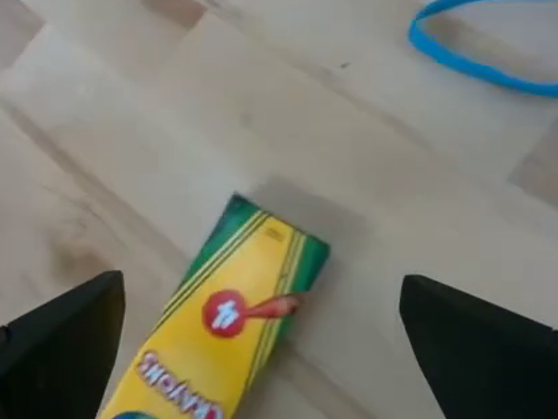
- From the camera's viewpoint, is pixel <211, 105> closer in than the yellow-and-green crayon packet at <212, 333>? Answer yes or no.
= no
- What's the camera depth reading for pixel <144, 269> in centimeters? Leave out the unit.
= 15.5
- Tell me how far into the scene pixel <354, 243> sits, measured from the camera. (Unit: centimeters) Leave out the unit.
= 14.8
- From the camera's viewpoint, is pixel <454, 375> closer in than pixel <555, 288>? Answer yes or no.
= yes
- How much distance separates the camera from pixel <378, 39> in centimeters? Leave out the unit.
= 16.4
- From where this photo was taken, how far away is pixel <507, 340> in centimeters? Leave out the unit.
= 7.6
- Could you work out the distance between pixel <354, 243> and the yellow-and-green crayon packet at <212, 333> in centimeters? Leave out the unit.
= 5.5
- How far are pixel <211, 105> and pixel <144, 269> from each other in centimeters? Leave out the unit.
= 6.7
